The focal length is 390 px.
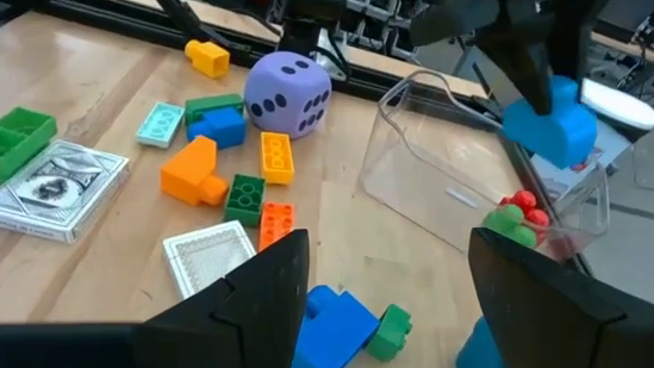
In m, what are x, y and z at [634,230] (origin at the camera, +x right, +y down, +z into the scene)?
(1.810, 0.274, 2.125)

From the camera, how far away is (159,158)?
1.340ft

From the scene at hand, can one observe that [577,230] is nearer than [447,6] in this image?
No

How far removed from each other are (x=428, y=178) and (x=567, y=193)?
8.75 inches

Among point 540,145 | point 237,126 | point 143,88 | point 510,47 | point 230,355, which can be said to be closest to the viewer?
point 230,355

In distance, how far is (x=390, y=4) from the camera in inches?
79.53

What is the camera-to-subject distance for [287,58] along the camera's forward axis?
461mm

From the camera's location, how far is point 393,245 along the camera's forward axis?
1.325ft

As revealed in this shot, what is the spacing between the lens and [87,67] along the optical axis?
1.597ft

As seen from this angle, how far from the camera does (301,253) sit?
9.2 centimetres

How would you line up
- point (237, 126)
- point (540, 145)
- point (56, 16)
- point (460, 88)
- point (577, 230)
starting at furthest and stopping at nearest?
1. point (460, 88)
2. point (56, 16)
3. point (237, 126)
4. point (577, 230)
5. point (540, 145)

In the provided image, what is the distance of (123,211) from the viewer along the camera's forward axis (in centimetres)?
35.2

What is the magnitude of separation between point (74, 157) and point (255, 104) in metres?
0.191

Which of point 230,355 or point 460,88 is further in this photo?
point 460,88

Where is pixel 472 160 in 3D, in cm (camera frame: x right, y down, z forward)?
(22.0, -3.6, 56.5)

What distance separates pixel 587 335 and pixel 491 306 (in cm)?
3.2

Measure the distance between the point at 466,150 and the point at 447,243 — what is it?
212 mm

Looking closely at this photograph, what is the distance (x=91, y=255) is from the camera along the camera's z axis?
315mm

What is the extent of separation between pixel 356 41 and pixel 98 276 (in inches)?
78.24

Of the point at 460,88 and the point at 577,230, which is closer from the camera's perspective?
the point at 577,230

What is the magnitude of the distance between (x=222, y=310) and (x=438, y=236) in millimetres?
394

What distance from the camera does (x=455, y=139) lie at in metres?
0.597

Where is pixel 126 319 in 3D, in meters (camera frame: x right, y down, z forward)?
(-0.145, 0.099, 0.288)
